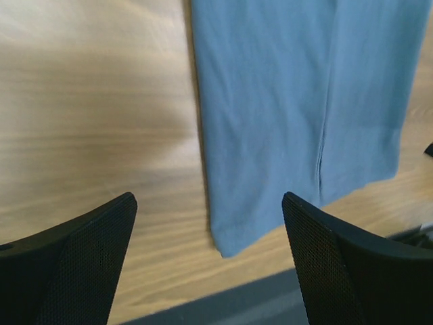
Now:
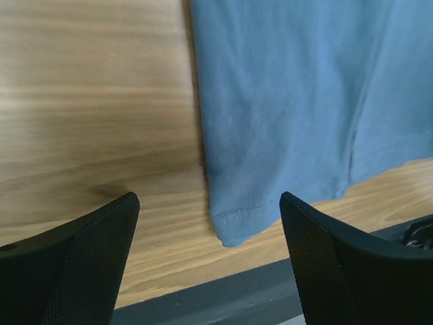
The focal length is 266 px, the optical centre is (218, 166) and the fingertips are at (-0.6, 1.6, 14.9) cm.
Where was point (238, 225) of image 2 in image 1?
[233, 237]
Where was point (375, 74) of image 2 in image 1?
[330, 117]
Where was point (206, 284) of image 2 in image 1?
[207, 298]
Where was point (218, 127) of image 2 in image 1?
[217, 157]
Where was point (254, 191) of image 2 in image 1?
[245, 208]
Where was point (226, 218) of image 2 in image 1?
[224, 231]
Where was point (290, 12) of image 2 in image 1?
[265, 76]
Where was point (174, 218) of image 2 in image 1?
[182, 232]
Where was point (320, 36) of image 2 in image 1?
[286, 91]
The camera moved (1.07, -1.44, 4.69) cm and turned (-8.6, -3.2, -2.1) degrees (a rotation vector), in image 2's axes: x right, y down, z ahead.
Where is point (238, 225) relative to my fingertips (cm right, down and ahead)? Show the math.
Match in image 1: (233, 237)
Lens distortion: small
Without the rotation = (233, 237) rotated by (8.6, 3.2, 2.1) degrees = (246, 197)
Parallax in y = 197 - 225 = -28 px
Pixels from centre = 197 - 166 = 31 px
Depth = (focal length * move down - pixels from centre * move ahead) / parallax = (266 * (-1.44) - 31 * 4.69) / (-28) = (-383.04 - 145.39) / (-28) = -528.43 / (-28) = 18.9 cm
Right of the camera = (x - centre x) * depth / focal length = (238 - 218) * 18.9 / 266 = 1.4 cm
Down from the camera = (y - centre y) * depth / focal length = (225 - 166) * 18.9 / 266 = 4.2 cm
Offset = (right, down, depth) - fingertips = (1.4, 4.2, 18.9) - (-0.6, 1.6, 14.9) = (2.0, 2.6, 4.0) cm
Between the fingers? no
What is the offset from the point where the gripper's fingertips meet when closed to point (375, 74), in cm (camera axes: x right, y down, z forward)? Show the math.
Match in image 1: (330, 117)
Lens distortion: small, but the parallax is too slight for a reliable depth
Estimated depth ≈ 18.5 cm
Right of the camera ≈ 11.1 cm
Down from the camera ≈ -6.5 cm
Offset = (right, down, depth) - fingertips = (11.1, -6.5, 18.5) - (-0.6, 1.6, 14.9) = (11.7, -8.1, 3.6) cm
Between the fingers? no
